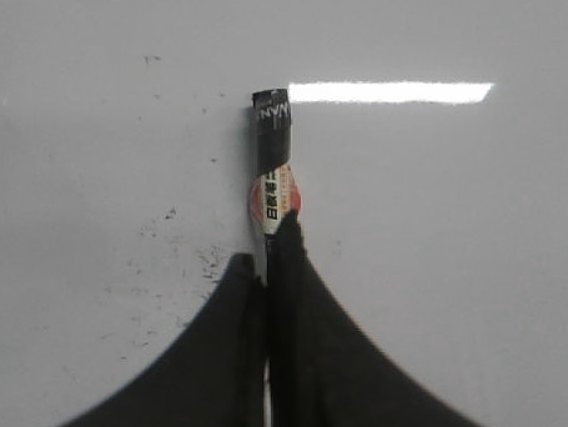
**Camera distance of the spot at x=3, y=388? In inches, please. No need to be exact. Tell me briefly.**
15 inches or so.

**Is the spot at x=21, y=25 nearer the camera than the spot at x=227, y=326, or is it the reverse? Tell me briefly.**
Closer: the spot at x=227, y=326

**If I'm looking through this camera, how far away is the spot at x=240, y=135? In inches, please. No need to be exact. Tell me briefly.**
14 inches, roughly.

**Would the spot at x=361, y=190 be more than 7 inches from the camera in this shot? (yes/no)**
Yes

**Judging from the image, how far is the spot at x=3, y=388 from the spot at x=184, y=162? In inches, please. No need to be exact. Tell me briefly.**
The distance is about 7 inches.

**how far is the spot at x=21, y=25 from the spot at x=426, y=191 in real life
In inches, please. No need to be exact. Tell me briefly.**
Close to 10 inches.

